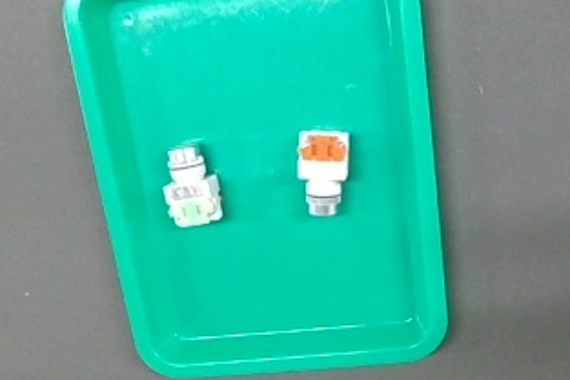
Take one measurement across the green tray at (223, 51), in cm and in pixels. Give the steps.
Physical size: about 26.4 cm
Edges: (99, 180), (433, 138)
Size in the image = sqrt((433 - 99)^2 + (180 - 138)^2) = 337 px
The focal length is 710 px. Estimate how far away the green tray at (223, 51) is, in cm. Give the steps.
Distance = focal length * physical size / size in the image = 710 * 26.4 / 337 = 55.6 cm
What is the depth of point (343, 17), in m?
0.531
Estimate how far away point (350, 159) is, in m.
0.564
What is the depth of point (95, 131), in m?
0.548
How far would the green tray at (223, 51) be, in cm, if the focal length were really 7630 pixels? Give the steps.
Distance = focal length * physical size / size in the image = 7630 * 26.4 / 337 = 597.7 cm
